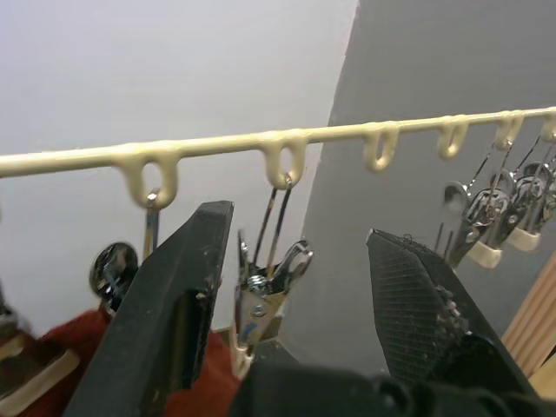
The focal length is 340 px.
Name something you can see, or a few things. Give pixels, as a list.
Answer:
- small metal clip (265, 291)

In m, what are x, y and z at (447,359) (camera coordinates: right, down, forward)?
(0.032, 0.028, 0.064)

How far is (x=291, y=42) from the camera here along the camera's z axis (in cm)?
82.4

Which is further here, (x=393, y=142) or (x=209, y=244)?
(x=393, y=142)

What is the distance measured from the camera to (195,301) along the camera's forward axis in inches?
2.56

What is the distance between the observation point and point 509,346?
47.1 centimetres

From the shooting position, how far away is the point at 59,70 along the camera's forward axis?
24.08 inches

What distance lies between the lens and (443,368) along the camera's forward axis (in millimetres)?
64

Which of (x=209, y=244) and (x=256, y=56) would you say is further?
(x=256, y=56)

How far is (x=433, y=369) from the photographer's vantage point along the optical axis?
0.066 m

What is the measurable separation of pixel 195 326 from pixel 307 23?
90.5 cm

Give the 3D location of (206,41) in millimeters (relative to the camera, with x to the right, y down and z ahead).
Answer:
(-152, -356, 723)

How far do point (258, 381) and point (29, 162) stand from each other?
0.087m

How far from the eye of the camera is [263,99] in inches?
32.87

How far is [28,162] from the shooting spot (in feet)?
0.297

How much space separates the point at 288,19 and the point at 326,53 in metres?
0.136

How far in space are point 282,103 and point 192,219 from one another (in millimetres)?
824

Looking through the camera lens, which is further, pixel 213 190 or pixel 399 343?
pixel 213 190
